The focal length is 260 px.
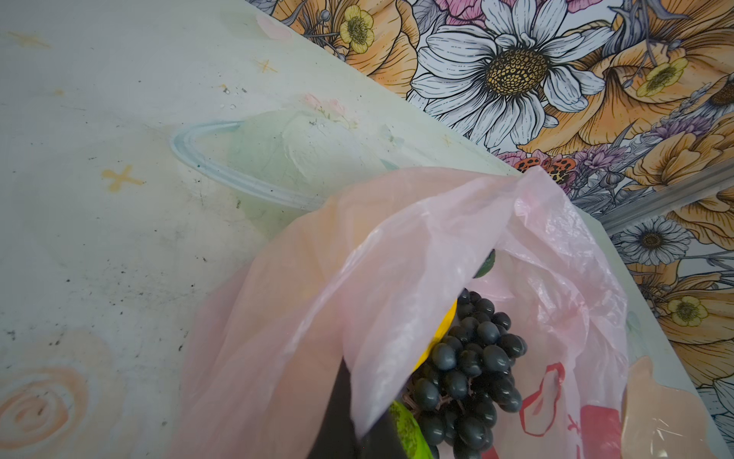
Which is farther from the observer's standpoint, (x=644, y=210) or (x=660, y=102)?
(x=644, y=210)

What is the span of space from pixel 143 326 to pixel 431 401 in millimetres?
193

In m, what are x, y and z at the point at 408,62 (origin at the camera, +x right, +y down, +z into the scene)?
(0.090, -0.266, 0.462)

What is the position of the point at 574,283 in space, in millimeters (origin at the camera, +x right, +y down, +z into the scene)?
(226, 61, 268)

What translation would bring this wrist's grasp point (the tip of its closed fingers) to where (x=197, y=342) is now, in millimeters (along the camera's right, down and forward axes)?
(-102, 22, 70)

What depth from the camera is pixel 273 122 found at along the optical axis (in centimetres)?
29.0

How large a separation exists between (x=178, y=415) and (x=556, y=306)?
0.338 m

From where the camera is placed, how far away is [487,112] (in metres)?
0.524

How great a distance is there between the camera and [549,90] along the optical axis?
19.11 inches

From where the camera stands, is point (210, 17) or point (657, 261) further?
point (657, 261)

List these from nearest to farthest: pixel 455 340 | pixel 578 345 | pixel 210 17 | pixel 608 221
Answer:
pixel 455 340 → pixel 578 345 → pixel 210 17 → pixel 608 221

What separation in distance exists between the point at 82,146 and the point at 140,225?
7.1 cm

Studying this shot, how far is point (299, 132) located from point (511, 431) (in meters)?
0.333

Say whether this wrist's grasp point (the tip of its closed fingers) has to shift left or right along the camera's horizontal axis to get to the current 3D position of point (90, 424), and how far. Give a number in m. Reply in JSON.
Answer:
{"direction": "left", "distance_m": 0.133}

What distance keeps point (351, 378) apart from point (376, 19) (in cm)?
48.6

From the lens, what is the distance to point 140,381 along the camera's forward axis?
0.472 ft

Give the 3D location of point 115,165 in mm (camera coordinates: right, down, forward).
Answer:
(-179, -38, 190)

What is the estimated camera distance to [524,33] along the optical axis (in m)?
0.419

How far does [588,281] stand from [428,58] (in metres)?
0.394

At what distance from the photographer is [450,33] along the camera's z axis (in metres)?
0.425

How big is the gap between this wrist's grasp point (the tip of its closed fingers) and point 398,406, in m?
0.100

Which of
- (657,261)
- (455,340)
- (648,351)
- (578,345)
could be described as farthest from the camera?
(657,261)

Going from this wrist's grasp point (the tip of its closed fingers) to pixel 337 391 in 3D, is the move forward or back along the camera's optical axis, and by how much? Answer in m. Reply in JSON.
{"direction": "back", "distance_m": 0.017}

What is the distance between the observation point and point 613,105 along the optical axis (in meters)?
0.499

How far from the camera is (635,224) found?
2.319 ft

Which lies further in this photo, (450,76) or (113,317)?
(450,76)

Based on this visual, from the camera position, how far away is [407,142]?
0.414 meters
